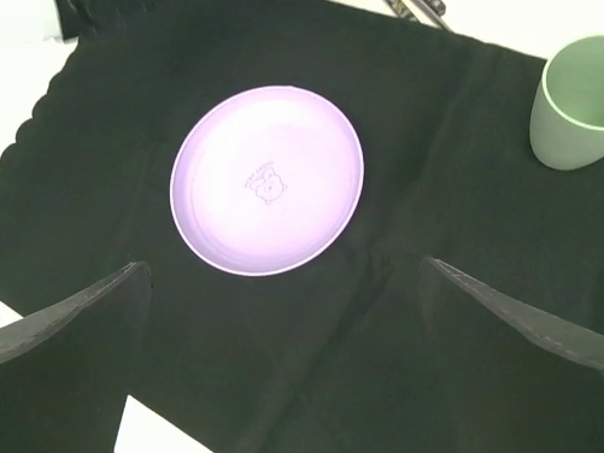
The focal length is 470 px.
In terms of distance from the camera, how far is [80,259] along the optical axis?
1.684 ft

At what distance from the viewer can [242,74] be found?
532mm

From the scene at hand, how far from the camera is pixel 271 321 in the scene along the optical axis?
44.2cm

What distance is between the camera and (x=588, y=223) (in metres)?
0.401

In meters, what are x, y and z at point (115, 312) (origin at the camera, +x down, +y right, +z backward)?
(0.022, -0.048, -0.120)

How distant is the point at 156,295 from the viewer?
0.478 metres

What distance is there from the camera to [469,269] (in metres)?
0.414

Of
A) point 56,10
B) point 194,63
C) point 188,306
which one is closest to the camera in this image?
point 56,10

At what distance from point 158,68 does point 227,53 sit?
0.091 metres

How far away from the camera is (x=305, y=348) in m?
0.428

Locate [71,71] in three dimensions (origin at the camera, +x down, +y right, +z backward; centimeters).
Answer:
(-20.4, -30.4, -60.3)

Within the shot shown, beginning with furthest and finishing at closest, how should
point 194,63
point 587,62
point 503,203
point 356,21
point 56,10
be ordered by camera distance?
point 194,63 → point 356,21 → point 503,203 → point 587,62 → point 56,10

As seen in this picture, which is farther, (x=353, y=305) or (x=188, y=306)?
(x=188, y=306)

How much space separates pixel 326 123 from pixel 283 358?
0.231 metres

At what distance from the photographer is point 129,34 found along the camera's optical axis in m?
0.595

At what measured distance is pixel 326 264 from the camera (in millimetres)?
445

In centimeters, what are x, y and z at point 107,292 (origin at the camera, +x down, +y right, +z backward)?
(1.6, -4.9, -11.6)

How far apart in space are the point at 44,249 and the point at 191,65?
27.5cm

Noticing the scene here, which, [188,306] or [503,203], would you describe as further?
[188,306]

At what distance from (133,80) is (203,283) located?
28.1cm

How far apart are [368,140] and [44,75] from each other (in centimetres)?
45.6

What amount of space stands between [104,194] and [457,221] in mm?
383

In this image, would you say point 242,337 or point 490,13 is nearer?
point 242,337
